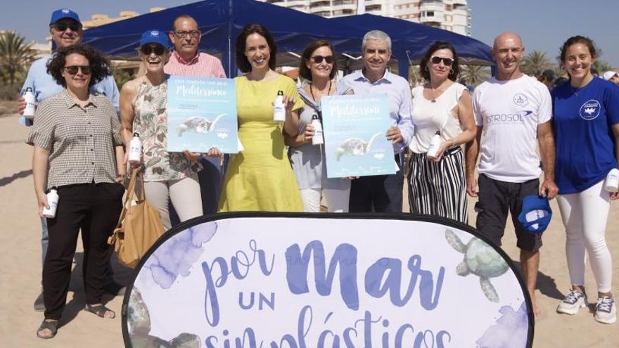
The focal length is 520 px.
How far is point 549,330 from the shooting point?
3.93 metres

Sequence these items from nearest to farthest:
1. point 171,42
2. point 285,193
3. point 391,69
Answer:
1. point 285,193
2. point 171,42
3. point 391,69

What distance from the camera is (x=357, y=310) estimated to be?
227cm

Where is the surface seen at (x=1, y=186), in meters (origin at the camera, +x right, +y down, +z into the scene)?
(-6.23, 0.26, 10.60)

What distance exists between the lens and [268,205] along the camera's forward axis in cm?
344

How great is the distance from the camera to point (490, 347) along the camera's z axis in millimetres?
2207

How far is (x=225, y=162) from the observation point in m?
6.52

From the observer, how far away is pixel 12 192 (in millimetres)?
10039

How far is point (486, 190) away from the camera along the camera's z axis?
12.6ft

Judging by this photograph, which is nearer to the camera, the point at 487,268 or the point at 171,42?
the point at 487,268

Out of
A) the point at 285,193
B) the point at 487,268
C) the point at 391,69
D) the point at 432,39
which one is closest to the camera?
the point at 487,268

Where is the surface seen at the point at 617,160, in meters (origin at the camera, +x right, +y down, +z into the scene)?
(2.22, -0.10, 3.77)

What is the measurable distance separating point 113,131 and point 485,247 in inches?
108

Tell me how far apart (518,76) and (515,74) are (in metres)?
0.03

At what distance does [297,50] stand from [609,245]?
4.86m

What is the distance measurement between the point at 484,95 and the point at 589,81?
75 cm

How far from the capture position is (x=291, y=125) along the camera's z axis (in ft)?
11.2

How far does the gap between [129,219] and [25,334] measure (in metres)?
1.40

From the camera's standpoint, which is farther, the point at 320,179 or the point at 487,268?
the point at 320,179

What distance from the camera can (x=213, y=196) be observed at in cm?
405

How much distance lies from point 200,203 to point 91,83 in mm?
1218

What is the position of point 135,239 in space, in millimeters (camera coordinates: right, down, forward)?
(-1117, 420, 3357)
